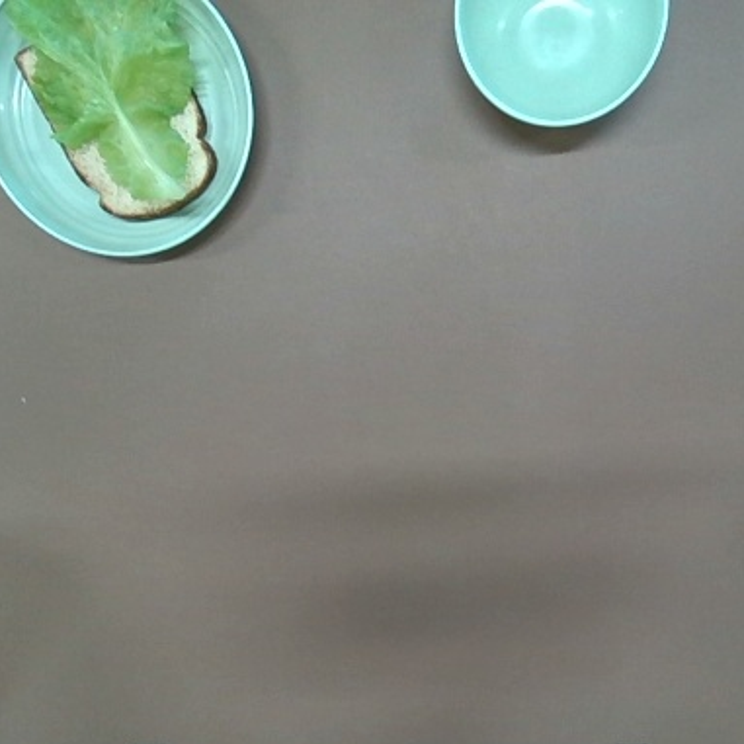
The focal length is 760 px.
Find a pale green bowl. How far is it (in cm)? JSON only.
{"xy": [555, 63], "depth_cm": 51.8}
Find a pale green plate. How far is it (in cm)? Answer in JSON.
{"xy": [30, 165], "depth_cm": 54.6}
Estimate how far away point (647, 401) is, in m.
0.579
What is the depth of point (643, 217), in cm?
54.9
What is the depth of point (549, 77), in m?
0.519
